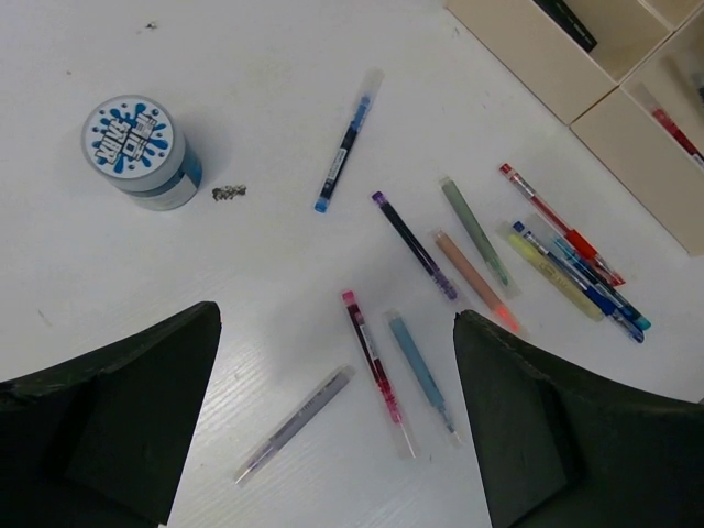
Which lies at a shorter distance from the camera: the spot at (78, 29) or the spot at (548, 419)?
Answer:
spot at (548, 419)
Compare the depth of the spot at (383, 78) and the spot at (103, 330); which is closer to the camera?
Answer:
spot at (103, 330)
Quick one: depth of the spot at (83, 262), in centimetres? A rough figure will do. Digits only.
Answer:
34
How far from the camera would you say the spot at (549, 179) is, in centimetres? A rough figure will do. Digits only.
Answer:
39
Now find how far the spot at (548, 419) is from the spot at (265, 366). [centimetres] A rough figure will do. Digits only.
Answer:
29
What is the Euclidean distance between the spot at (78, 29) and the spot at (549, 179), in centimetres? A rough figure will do. Digits only.
Answer:
44
Taking 18 centimeters as the threshold, is the spot at (265, 366) beyond it from the camera? Reply YES or NO.
Answer:
YES
How far are the spot at (83, 262) and the spot at (383, 78) from each other, in centimetres? A rough figure will do. Digits only.
Answer:
30
